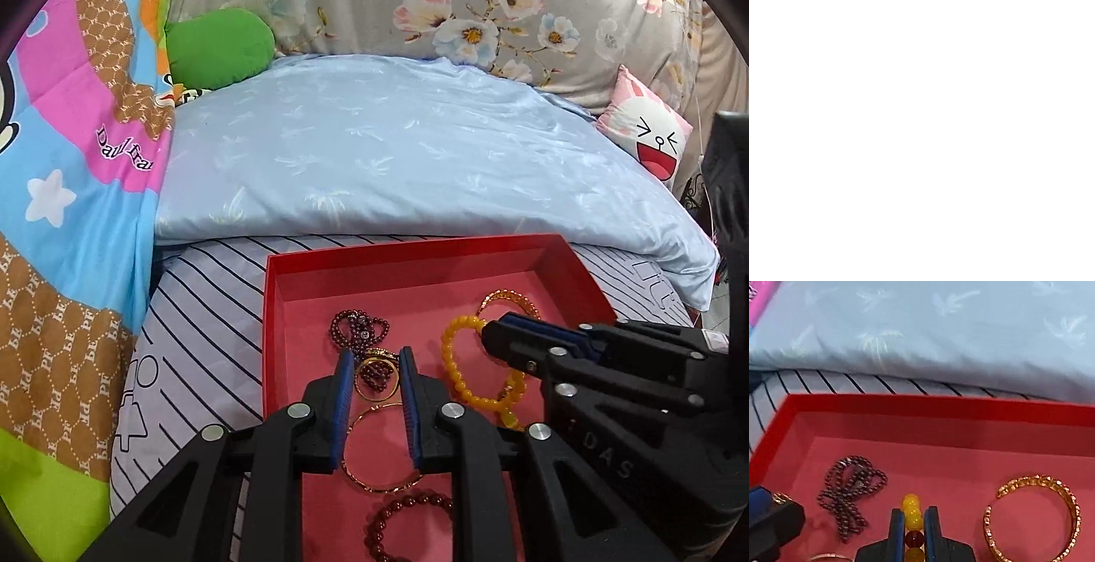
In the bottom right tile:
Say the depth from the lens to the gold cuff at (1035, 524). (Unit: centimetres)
16.4 cm
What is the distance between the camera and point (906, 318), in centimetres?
25.8 cm
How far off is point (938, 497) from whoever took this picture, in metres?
0.189 m
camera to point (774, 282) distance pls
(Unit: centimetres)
37.1 cm
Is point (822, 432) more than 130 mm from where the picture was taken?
yes
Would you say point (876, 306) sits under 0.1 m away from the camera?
no
